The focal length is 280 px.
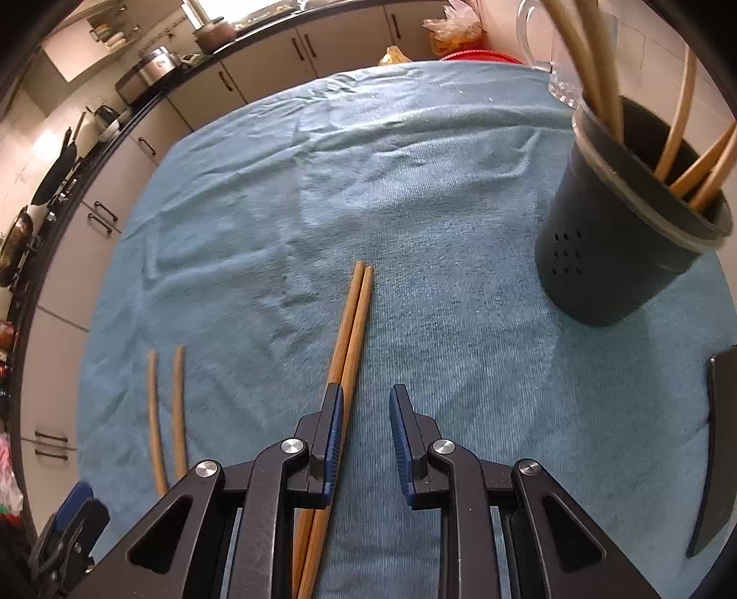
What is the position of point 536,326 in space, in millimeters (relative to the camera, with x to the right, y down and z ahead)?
(92, 4, 130)

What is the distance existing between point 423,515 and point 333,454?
71 millimetres

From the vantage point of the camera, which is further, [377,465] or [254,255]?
[254,255]

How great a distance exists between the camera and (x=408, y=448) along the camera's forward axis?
3.02 inches

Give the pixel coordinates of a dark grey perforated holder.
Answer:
(612, 249)

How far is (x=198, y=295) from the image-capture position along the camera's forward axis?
0.624 ft

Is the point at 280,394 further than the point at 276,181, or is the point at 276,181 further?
the point at 276,181

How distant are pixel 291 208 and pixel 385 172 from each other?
0.07m

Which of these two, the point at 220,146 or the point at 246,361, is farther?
the point at 220,146

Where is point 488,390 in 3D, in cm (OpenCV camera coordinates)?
(6.1, 3.5, 12.5)

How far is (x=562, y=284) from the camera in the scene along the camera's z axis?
0.12 m

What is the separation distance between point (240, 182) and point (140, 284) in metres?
0.14

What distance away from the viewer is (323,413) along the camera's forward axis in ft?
0.33

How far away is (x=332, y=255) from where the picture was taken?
0.566ft

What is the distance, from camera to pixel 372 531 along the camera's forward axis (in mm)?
111

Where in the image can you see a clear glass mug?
(564, 67)

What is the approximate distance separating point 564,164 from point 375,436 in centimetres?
24.2

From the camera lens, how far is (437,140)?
7.60 inches

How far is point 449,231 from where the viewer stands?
161 mm
